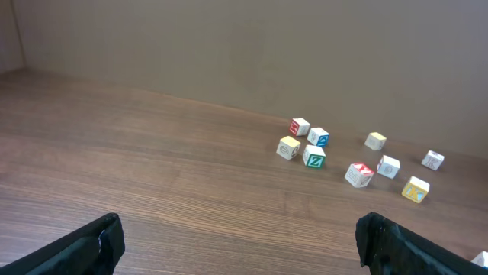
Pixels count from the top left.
Operator: Fingertips: closer than 23 in to the plain cube at column 288, row 146?
Robot: Yep.
Operator: If the gripper were to line up with the green-faced cube at column 314, row 155, would it shift left or right?
Robot: right
Operator: Looking down the gripper's axis, how far ahead of the tips is the green-faced cube at column 314, row 155? (Unit: inches) Leave out the unit.
Robot: 12.5
